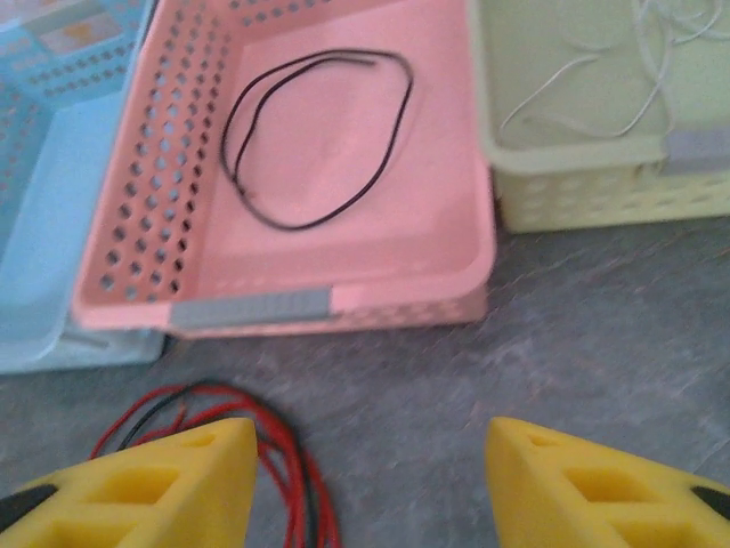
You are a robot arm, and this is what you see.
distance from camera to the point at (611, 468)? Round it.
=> 7cm
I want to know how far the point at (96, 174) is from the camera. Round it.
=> 39cm
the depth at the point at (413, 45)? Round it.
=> 33cm
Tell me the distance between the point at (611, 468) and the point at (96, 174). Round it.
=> 44cm
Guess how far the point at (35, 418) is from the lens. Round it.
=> 31cm
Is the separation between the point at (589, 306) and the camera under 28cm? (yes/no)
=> Yes
